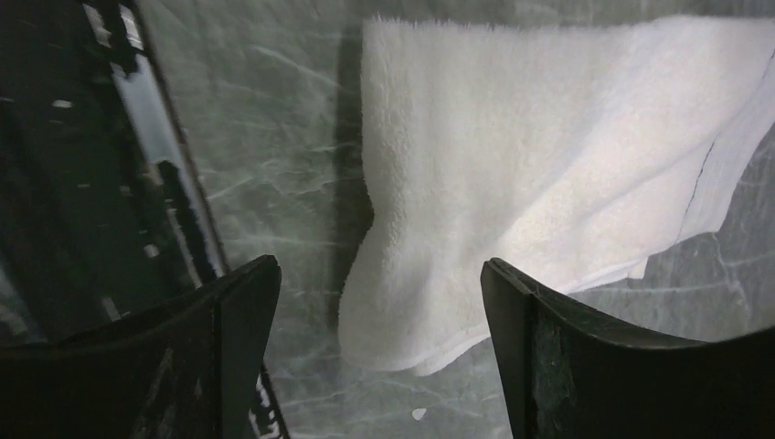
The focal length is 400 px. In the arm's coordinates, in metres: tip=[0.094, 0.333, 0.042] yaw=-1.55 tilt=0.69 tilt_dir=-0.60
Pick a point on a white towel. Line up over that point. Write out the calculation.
White towel: at (560, 141)
Spot straight below the gripper: (362, 250)
Error right in the picture ≈ 0.089 m
Error up in the picture ≈ 0.041 m
Picture right, in the arm's axes = (cos(yaw), sin(yaw)) = (cos(-1.55), sin(-1.55)) = (0.021, -1.000)
Picture up, in the arm's axes = (-sin(yaw), cos(yaw)) = (1.000, 0.021)
Move = error right × picture right + error up × picture up = 0.089 × (0.021, -1.000) + 0.041 × (1.000, 0.021) = (0.043, -0.088) m
New position = tip + move = (0.094, 0.333) + (0.043, -0.088) = (0.137, 0.245) m
Length of the move = √(0.043² + (-0.088)²) = 0.098 m
Lined up already (within 0.02 m)? 0.098 ≥ 0.02, so no
